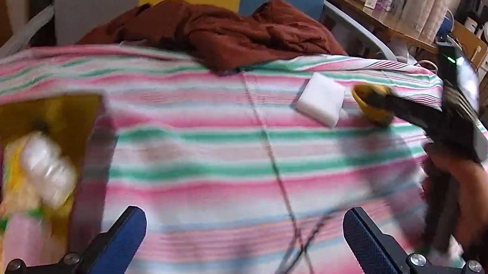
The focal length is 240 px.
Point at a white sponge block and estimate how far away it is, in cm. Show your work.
Location: (321, 101)
Endpoints: (304, 89), (341, 108)
Apparent span = sqrt((341 - 304)^2 + (108 - 89)^2) = 42 px
Actual span: about 5.6 cm
Distance from the camera = focal length * actual span / apparent span = 240 * 5.6 / 42 = 32.0 cm
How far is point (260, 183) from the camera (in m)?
0.213
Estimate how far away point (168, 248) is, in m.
0.160
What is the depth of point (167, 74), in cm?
31.2
